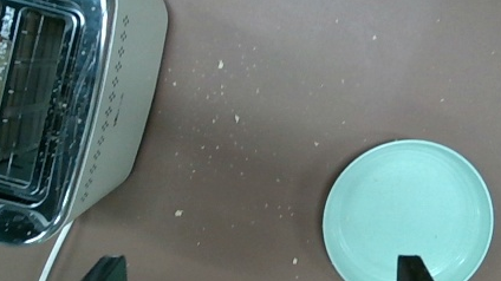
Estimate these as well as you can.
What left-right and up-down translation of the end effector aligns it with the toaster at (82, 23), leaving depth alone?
15.2 centimetres to the left, then 9.9 centimetres up
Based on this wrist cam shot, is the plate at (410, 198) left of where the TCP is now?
no
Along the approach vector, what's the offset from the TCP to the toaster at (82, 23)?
19.7 centimetres
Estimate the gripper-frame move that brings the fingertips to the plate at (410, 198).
15.1 centimetres to the right, then 9.7 centimetres down, then 37.3 centimetres forward
